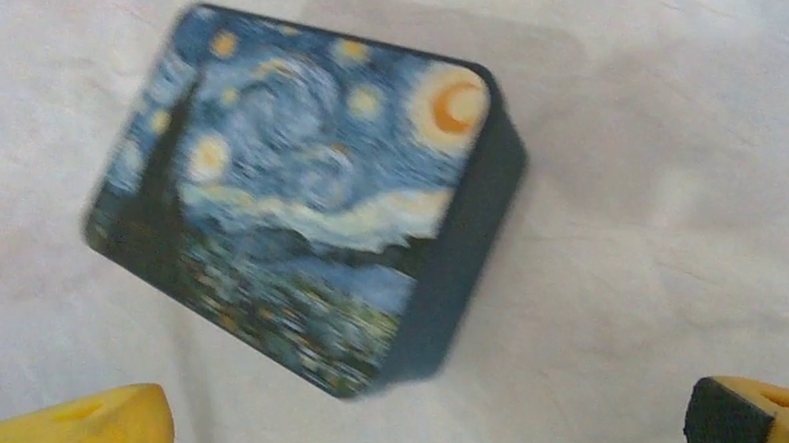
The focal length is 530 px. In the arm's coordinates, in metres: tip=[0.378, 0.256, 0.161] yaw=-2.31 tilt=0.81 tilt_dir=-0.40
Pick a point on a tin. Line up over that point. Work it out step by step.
Tin: pixel (314, 227)
Spot straight below the gripper: (541, 388)
Offset right in the picture ≈ -0.070 m
Offset up in the picture ≈ 0.059 m
Picture right, in the arm's axes = (cos(yaw), sin(yaw)) = (cos(-2.31), sin(-2.31)) = (-0.674, -0.739)
Picture up, in the arm's axes = (-sin(yaw), cos(yaw)) = (0.739, -0.674)
Move = offset right × picture right + offset up × picture up = -0.070 × (-0.674, -0.739) + 0.059 × (0.739, -0.674) = (0.091, 0.012) m
Target = tip + move = (0.378, 0.256) + (0.091, 0.012) = (0.469, 0.268) m
Length of the move = √(0.091² + 0.012²) = 0.092 m
Lined up before the move (within 0.02 m)? 0.092 ≥ 0.02, so no
